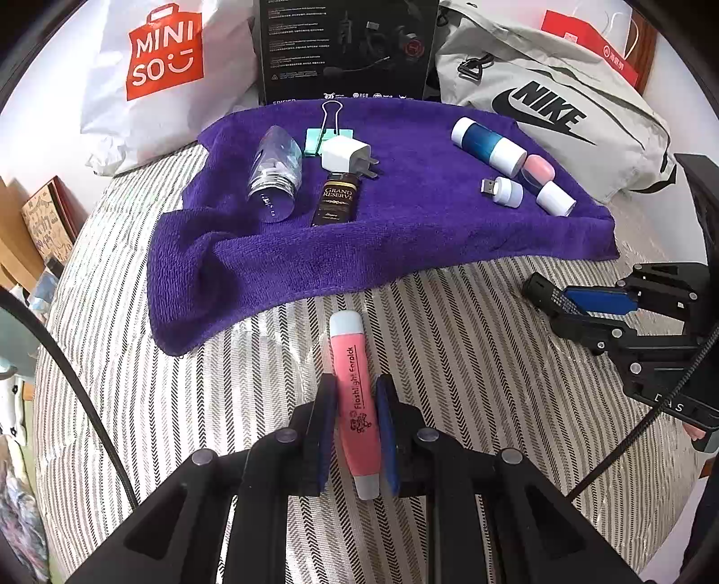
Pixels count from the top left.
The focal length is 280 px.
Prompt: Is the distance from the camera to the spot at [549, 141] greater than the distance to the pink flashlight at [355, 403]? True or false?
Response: true

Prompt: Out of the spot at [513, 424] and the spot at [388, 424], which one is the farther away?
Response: the spot at [513, 424]

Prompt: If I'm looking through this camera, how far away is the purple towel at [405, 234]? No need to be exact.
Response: 132 mm

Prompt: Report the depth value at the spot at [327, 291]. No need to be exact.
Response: 149 mm

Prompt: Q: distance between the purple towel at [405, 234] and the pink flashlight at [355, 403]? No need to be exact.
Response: 83 mm

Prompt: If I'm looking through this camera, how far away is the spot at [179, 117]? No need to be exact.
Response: 192 mm

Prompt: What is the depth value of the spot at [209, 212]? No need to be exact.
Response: 128 mm

